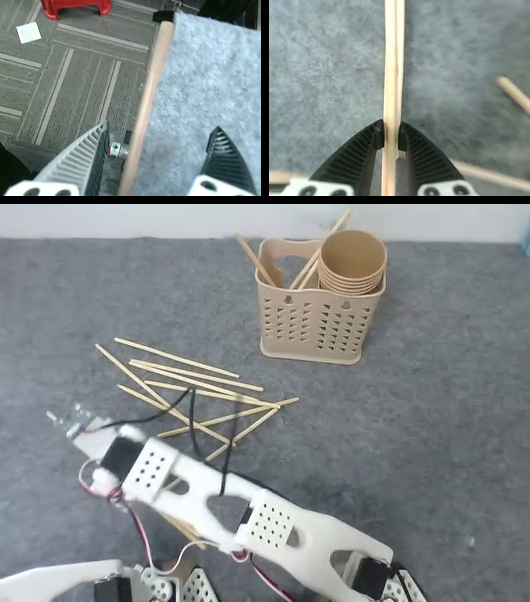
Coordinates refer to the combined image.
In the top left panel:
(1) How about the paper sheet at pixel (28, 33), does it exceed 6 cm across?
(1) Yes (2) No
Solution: (1)
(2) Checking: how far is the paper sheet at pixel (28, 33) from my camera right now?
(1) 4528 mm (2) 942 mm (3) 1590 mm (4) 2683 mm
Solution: (2)
